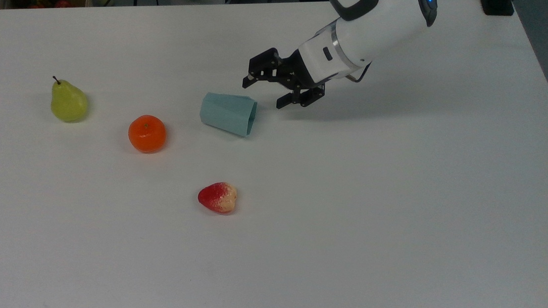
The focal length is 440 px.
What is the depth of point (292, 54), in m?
0.767
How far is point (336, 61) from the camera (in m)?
0.687
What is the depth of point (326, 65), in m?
0.678
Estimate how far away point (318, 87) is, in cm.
82.2
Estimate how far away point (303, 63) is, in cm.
74.3
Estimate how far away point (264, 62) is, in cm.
76.7
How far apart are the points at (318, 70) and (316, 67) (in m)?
0.004
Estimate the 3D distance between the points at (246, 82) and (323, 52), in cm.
19.2
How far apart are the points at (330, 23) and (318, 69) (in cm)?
8.8
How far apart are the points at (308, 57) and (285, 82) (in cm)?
14.0
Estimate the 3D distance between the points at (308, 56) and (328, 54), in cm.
3.4
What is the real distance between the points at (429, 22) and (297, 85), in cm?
24.4
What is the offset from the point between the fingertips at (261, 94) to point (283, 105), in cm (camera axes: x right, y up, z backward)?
4.4, -2.2, -0.6
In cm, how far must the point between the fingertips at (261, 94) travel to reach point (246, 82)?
5.1
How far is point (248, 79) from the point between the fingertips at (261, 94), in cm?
5.6
